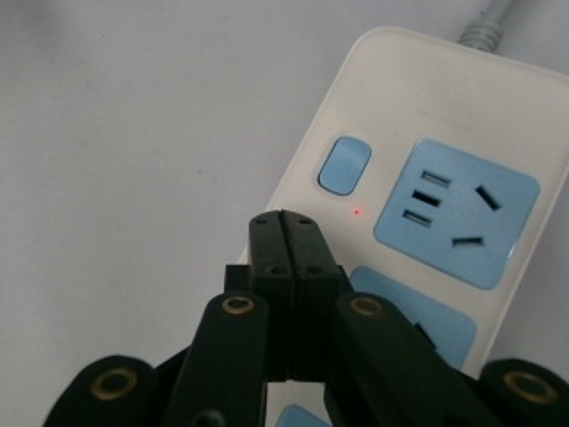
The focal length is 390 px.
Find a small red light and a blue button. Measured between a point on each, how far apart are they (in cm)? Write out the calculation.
Small red light: pixel (354, 212), depth: about 11.3 cm
Blue button: pixel (344, 164), depth: about 11.7 cm
Gap in the image plane: about 1.5 cm
Depth gap = 11.7 - 11.3 = 0.4 cm
Total distance = sqrt(gap in the image plane^2 + depth gap^2) = sqrt(1.5^2 + 0.4^2) = 1.6 cm
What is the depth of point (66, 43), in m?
0.194
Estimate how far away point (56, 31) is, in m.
0.198
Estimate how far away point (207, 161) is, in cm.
16.0
